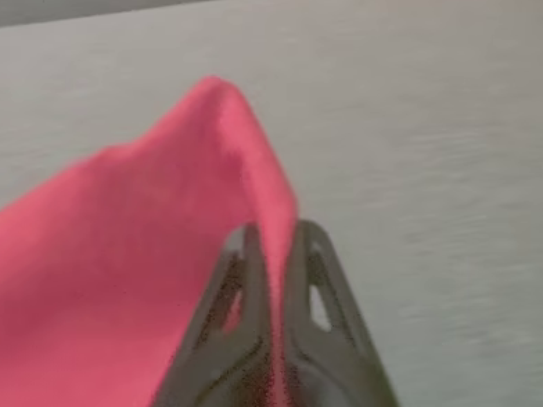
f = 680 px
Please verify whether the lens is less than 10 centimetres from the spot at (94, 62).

no

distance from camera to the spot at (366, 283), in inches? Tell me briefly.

The spot at (366, 283) is at a depth of 8.4 inches.

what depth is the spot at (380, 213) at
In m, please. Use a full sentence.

From the viewpoint of this photo, the spot at (380, 213) is 0.230 metres away.

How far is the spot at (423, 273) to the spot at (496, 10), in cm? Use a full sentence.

The direct distance between the spot at (423, 273) and the spot at (496, 10) works out to 16.1 centimetres.

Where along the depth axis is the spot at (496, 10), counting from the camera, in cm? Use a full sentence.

Looking through the camera, the spot at (496, 10) is about 31.6 centimetres away.

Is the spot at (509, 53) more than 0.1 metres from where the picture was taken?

yes

